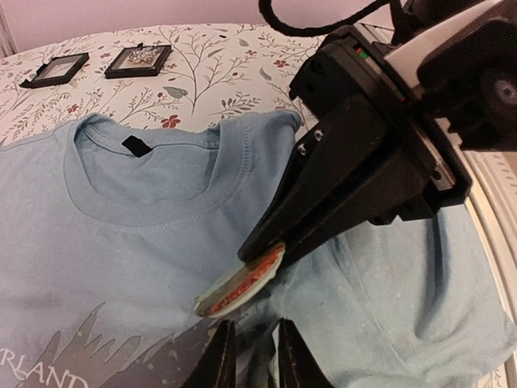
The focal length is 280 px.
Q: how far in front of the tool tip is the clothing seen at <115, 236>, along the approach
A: about 7.3cm
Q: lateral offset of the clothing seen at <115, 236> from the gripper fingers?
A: left by 9.4cm
